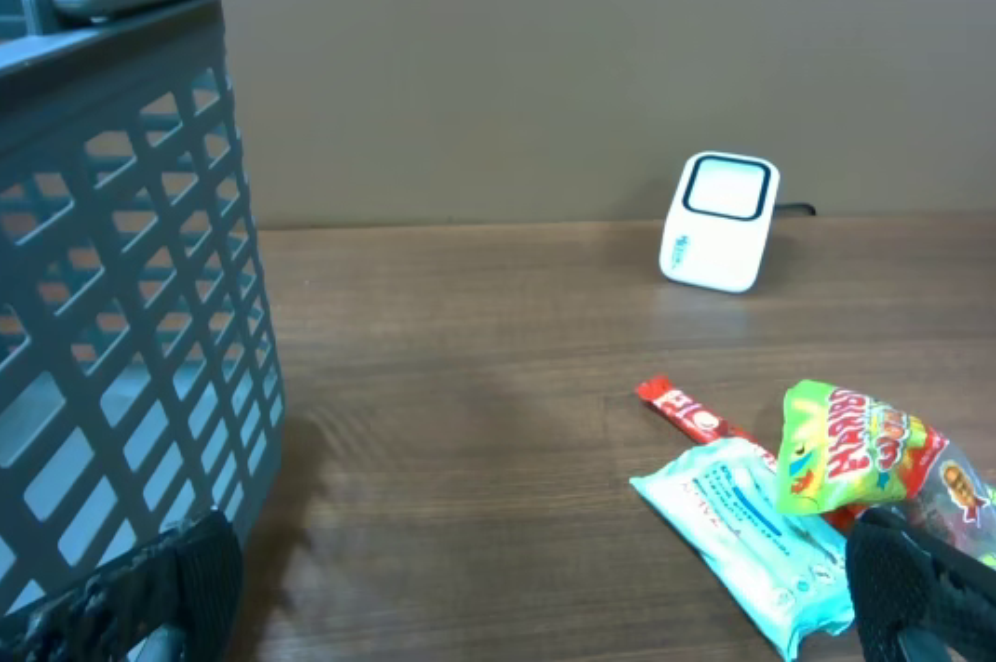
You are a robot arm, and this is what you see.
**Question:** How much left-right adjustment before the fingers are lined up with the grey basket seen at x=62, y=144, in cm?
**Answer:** left by 13.7

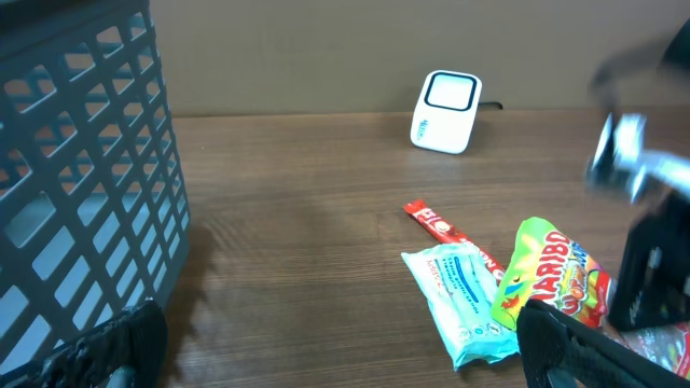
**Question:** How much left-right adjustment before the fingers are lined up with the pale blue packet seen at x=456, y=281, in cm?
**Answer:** right by 10.6

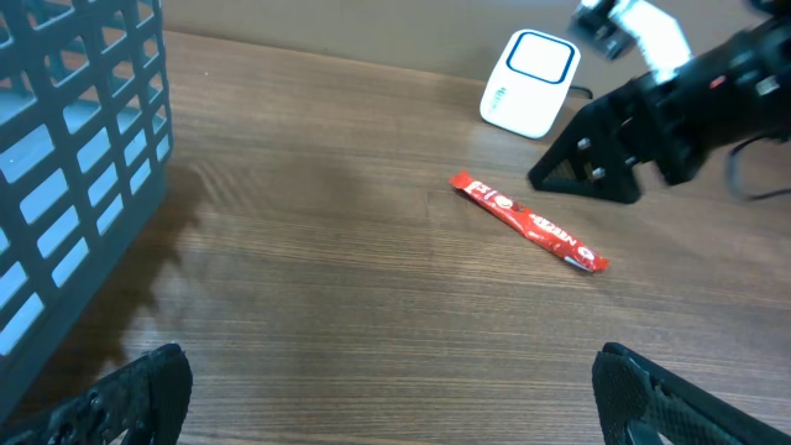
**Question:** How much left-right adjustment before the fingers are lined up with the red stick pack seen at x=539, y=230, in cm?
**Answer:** right by 12.6

